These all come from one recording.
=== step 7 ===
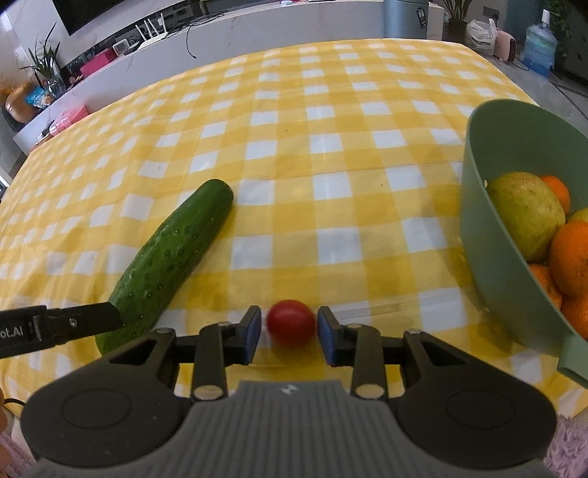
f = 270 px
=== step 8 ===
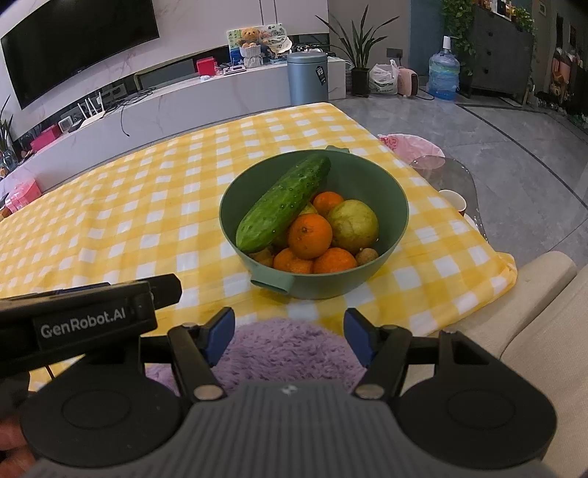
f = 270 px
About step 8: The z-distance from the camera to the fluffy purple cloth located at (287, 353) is 16 cm.
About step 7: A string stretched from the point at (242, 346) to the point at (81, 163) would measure 44 cm.
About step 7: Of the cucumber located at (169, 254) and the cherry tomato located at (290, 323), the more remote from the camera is the cucumber.
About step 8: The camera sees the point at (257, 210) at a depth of 25 cm.
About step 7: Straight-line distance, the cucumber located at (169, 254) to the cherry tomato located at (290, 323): 10 cm.
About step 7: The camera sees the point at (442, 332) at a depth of 15 cm.
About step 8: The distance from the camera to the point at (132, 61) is 134 cm.
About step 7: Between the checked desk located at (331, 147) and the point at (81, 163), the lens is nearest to the checked desk located at (331, 147).
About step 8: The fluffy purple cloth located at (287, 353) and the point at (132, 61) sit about 208 cm from each other.
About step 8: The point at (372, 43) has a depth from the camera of 152 cm.
